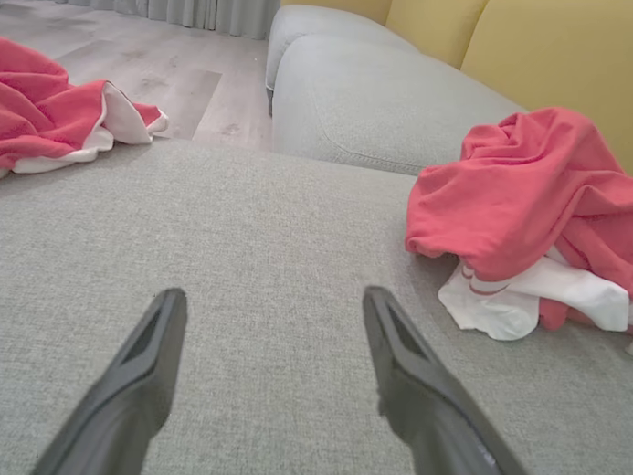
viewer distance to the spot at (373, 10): 260 cm
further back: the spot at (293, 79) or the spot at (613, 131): the spot at (293, 79)
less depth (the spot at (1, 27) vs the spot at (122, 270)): the spot at (122, 270)
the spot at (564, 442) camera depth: 20 cm
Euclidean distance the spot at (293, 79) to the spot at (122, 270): 96 cm
